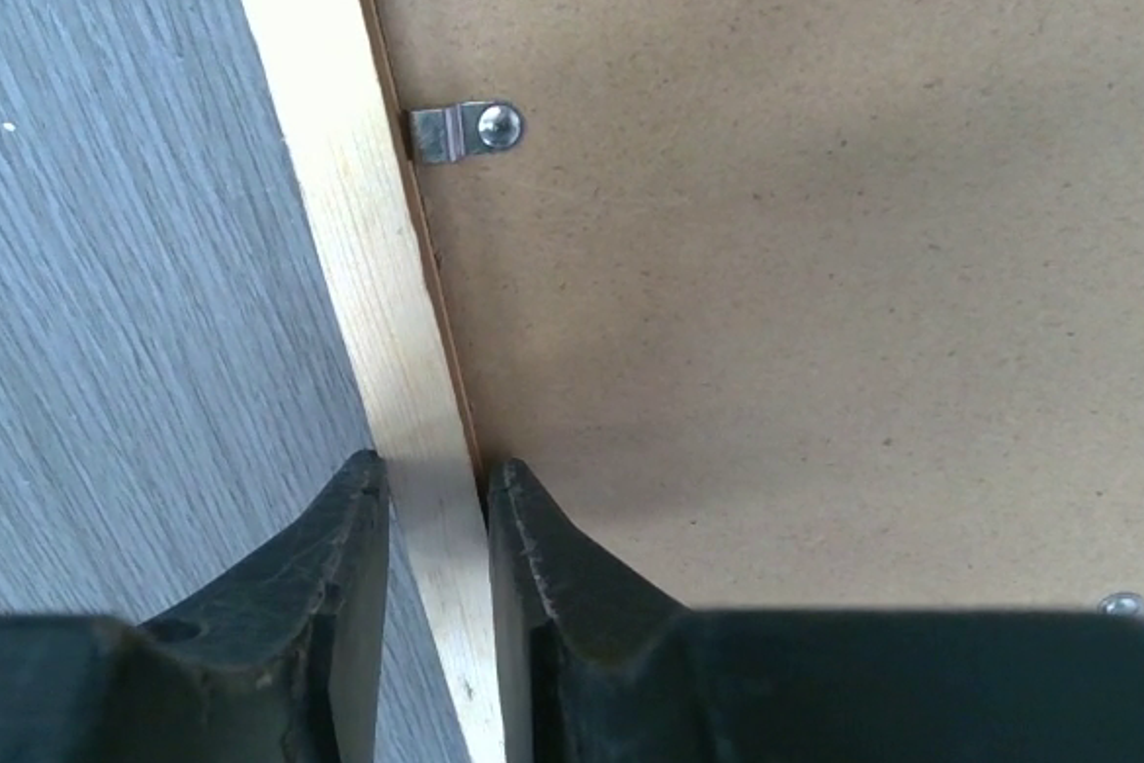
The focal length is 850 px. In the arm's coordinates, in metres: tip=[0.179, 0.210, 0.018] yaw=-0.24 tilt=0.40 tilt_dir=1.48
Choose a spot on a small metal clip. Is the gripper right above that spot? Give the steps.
Small metal clip: pixel (474, 128)
Where the gripper would land: (438, 474)
Gap right in the image ≈ 0.005 m
Gap up in the image ≈ 0.059 m
Image right, in the arm's axes = (cos(yaw), sin(yaw)) = (cos(-0.24), sin(-0.24)) = (0.971, -0.238)
Image up, in the arm's axes = (-sin(yaw), cos(yaw)) = (0.238, 0.971)
Move = gap right × image right + gap up × image up = 0.005 × (0.971, -0.238) + 0.059 × (0.238, 0.971) = (0.019, 0.056) m
Goal = tip + move = (0.179, 0.210) + (0.019, 0.056) = (0.198, 0.266) m
Distance to move = √(0.019² + 0.056²) = 0.059 m
Lined up (within 0.02 m)? 0.059 ≥ 0.02, so no
